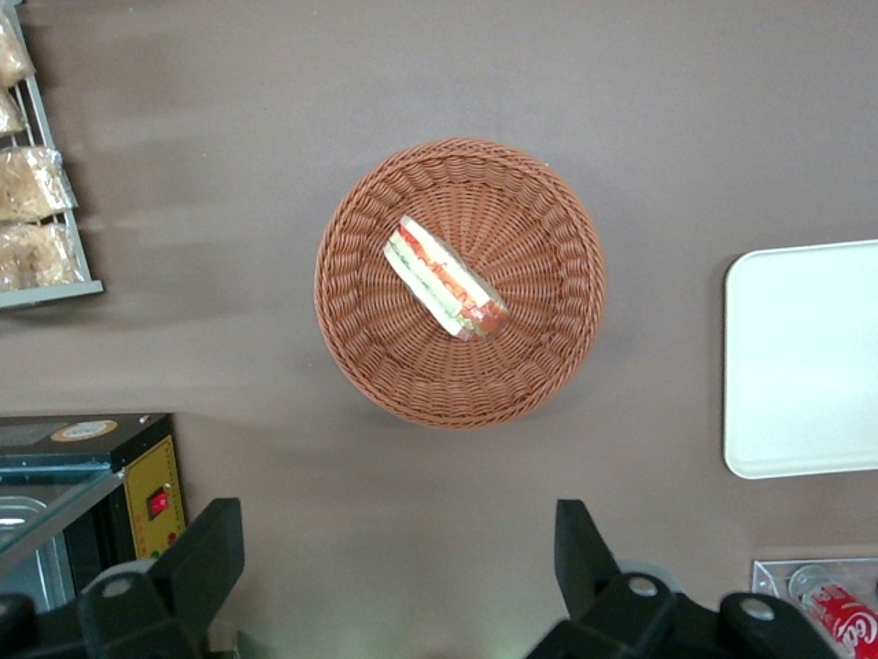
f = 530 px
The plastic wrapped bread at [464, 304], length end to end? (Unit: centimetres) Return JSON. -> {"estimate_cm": 14.5}
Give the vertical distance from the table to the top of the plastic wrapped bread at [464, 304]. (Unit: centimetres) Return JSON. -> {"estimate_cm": 13.2}
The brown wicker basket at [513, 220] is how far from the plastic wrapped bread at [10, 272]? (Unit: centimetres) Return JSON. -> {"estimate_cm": 53.2}
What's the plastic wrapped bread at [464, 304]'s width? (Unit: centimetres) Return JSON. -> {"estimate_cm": 5.0}
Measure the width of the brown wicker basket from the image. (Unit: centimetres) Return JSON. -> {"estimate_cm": 29.2}
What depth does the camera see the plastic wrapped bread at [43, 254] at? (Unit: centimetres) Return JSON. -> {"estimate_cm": 56.1}
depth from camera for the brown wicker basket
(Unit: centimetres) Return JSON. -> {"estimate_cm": 56.0}
